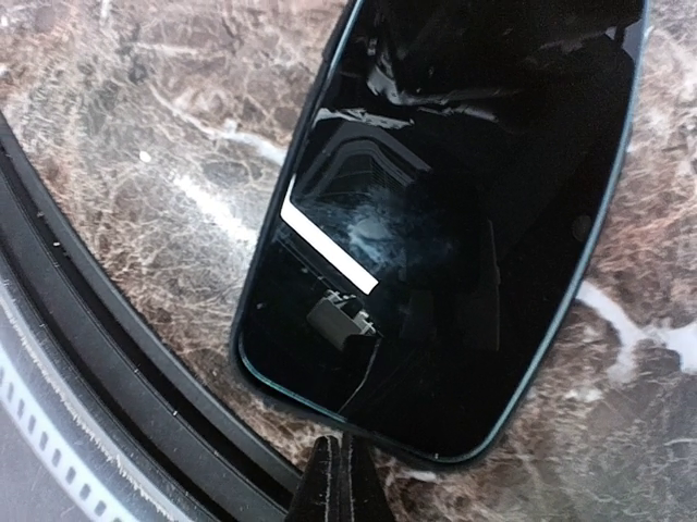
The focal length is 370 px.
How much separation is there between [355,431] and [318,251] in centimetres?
4.8

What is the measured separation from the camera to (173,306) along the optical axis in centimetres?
10.9

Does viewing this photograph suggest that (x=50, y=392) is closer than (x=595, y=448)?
No

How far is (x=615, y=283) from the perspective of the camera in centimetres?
8.3

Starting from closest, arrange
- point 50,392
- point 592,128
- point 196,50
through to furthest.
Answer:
point 592,128, point 196,50, point 50,392

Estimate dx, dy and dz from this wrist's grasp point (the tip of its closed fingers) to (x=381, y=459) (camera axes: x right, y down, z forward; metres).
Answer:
(0.012, 0.007, 0.006)

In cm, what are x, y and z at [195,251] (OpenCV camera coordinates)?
(-4.3, -0.3, 10.6)

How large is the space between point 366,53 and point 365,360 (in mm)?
73

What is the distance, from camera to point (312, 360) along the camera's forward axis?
9.1 centimetres

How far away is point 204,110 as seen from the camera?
10.3 centimetres

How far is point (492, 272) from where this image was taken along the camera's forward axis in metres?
0.080

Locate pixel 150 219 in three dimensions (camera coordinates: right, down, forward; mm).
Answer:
(-60, -14, 109)

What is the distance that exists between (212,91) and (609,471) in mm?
174

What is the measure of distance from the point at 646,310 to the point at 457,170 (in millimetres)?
70

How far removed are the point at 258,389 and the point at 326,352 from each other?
0.023 meters

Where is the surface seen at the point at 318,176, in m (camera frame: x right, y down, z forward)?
(-0.005, -0.020, 0.084)

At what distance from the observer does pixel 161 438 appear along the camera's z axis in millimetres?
115

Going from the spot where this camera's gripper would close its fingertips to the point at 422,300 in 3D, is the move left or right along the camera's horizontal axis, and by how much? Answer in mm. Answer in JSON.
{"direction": "right", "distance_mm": 19}

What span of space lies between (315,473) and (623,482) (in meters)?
0.104

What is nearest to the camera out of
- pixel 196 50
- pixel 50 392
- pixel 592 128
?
pixel 592 128

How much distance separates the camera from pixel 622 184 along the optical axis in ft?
0.264

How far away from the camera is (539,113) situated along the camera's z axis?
0.075 metres

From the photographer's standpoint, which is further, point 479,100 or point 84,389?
point 84,389

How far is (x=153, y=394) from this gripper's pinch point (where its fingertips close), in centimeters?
6.8

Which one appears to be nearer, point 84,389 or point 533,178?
point 533,178

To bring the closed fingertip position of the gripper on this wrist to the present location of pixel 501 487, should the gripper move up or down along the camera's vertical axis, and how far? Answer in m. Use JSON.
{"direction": "down", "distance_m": 0.017}

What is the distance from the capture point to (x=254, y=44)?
9.8 cm
